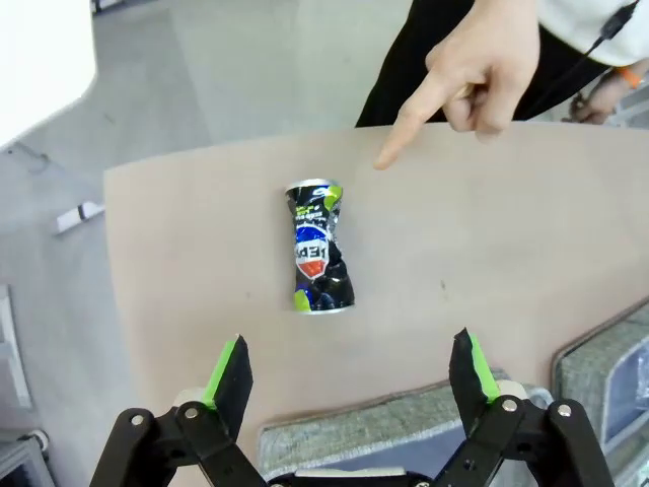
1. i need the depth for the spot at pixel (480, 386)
10.3 cm
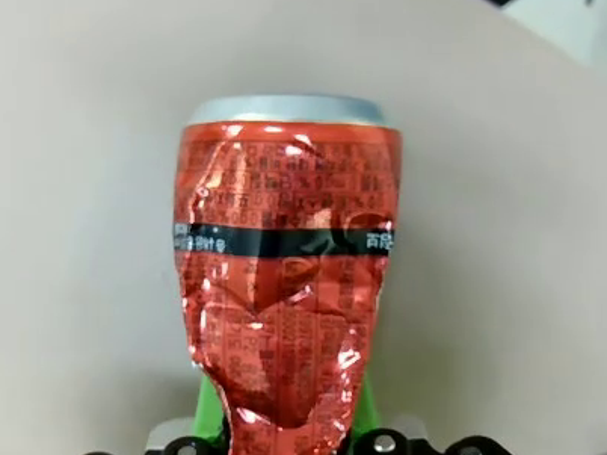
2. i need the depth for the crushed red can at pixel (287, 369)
10.5 cm
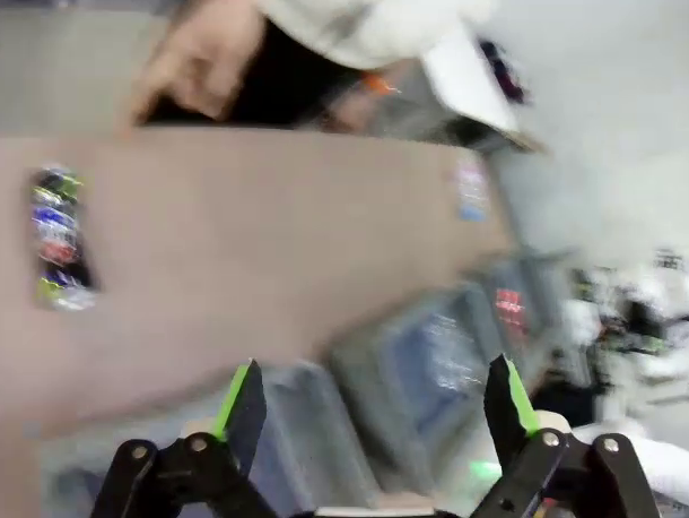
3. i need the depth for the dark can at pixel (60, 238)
27.5 cm
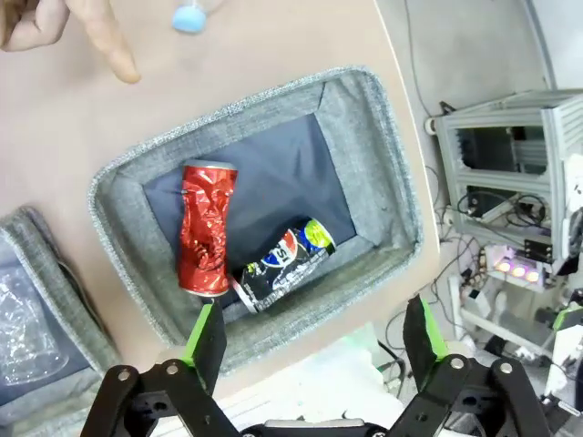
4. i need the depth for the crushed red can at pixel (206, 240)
29.3 cm
